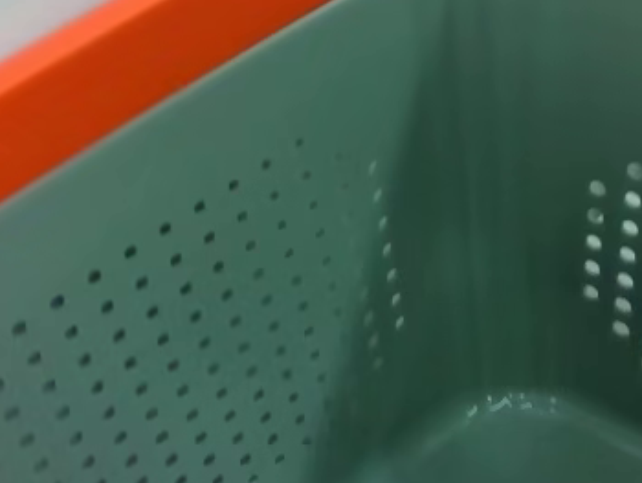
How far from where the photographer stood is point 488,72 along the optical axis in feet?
1.01

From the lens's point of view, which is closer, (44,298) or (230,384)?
(44,298)

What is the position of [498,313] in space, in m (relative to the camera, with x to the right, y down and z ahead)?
(0.058, 0.024, 0.370)

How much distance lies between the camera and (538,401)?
38.5cm

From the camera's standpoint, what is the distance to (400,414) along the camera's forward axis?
37.6 centimetres

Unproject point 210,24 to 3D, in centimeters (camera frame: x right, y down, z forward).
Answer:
(-2.5, -4.9, 25.0)

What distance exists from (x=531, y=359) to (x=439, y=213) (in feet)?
0.23

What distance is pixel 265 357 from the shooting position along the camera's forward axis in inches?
12.53

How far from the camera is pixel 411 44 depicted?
29.8cm

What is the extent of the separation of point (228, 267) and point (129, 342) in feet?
0.11

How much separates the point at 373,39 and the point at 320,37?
19 mm

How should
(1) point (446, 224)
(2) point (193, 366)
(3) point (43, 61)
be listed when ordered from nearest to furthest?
1. (3) point (43, 61)
2. (2) point (193, 366)
3. (1) point (446, 224)

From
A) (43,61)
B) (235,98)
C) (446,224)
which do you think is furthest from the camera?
(446,224)

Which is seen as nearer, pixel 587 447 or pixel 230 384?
pixel 230 384

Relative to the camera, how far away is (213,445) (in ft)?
1.05

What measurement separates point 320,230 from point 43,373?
0.09 metres

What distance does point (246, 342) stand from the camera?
12.21 inches

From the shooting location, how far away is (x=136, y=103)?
24.6 centimetres

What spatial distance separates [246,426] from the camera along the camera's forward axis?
0.33 metres

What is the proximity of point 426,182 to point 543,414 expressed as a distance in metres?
0.10

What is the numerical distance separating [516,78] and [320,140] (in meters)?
0.06

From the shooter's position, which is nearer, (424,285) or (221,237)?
(221,237)

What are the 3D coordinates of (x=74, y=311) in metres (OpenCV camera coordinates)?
(-0.058, 0.016, 0.261)
